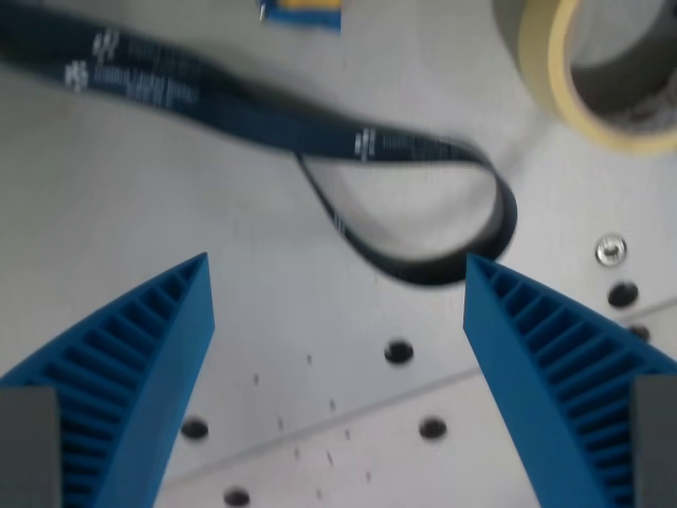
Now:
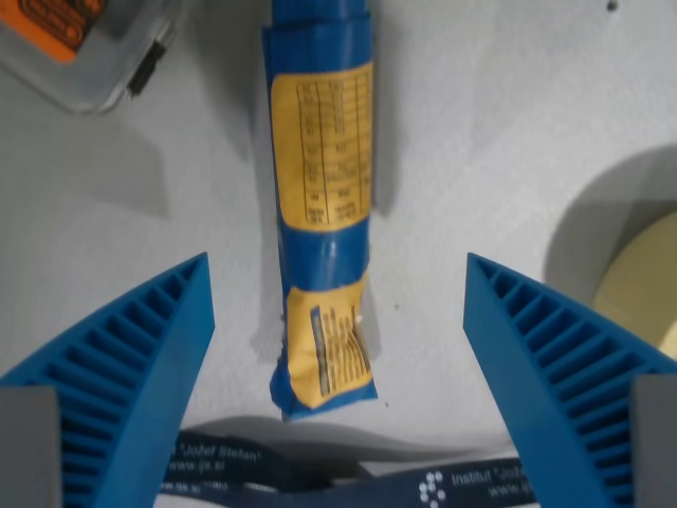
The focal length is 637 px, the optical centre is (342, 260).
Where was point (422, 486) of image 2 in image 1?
[358, 142]
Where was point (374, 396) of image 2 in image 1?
[338, 29]
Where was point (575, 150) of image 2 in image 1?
out of view
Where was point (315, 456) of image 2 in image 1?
[274, 106]
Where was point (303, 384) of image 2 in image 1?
out of view
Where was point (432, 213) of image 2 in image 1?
out of view
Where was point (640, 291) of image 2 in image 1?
out of view
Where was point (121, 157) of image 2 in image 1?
out of view
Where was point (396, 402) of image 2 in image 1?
[351, 69]
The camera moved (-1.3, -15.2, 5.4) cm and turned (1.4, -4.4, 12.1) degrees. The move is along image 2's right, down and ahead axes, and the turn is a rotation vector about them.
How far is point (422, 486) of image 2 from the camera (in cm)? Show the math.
Match in image 1: (358, 142)
Lens distortion: small
Without the rotation = (358, 142) rotated by (-1.4, 4.4, -12.1) degrees = (383, 152)
Shift in y = 152 - 486 = -334 px
Pixels from centre = 152 - 260 = -108 px
Depth = (focal length * move down - pixels from centre * move ahead) / shift = (637 * (-15.2) - (-108) * 5.4) / (-334) = (-9682.4 - (-583.2)) / (-334) = -9099.2 / (-334) = 27.2 cm
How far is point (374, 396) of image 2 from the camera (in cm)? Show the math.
Match in image 1: (338, 29)
Lens distortion: small
Without the rotation = (338, 29) rotated by (-1.4, 4.4, -12.1) degrees = (340, 47)
Shift in y = 47 - 396 = -349 px
Pixels from centre = 47 - 260 = -213 px
Depth = (focal length * move down - pixels from centre * move ahead) / shift = (637 * (-15.2) - (-213) * 5.4) / (-349) = (-9682.4 - (-1150.2)) / (-349) = -8532.2 / (-349) = 24.4 cm
